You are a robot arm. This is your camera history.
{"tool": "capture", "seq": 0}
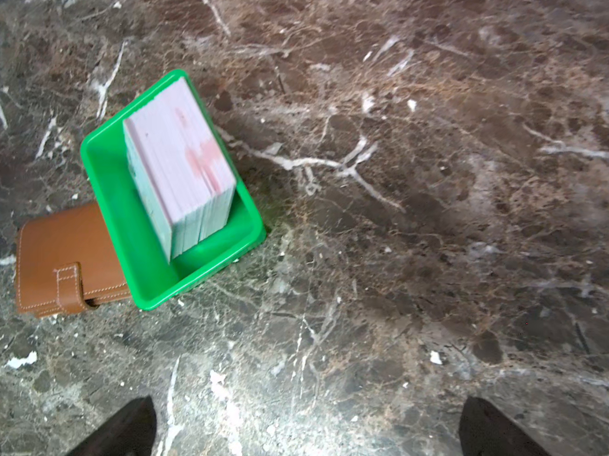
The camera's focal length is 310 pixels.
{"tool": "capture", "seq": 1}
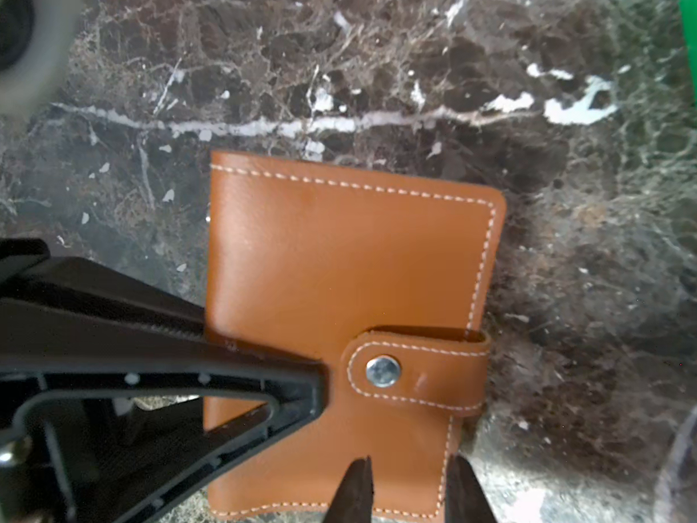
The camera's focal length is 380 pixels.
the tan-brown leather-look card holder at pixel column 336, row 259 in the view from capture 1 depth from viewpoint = 0.102 m.
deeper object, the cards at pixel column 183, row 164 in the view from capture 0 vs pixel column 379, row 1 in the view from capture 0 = Pixel column 379, row 1 in the view from capture 0.
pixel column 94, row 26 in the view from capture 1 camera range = 0.244 m.
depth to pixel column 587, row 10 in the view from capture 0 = 0.202 m.
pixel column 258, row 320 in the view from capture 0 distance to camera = 0.215 m.
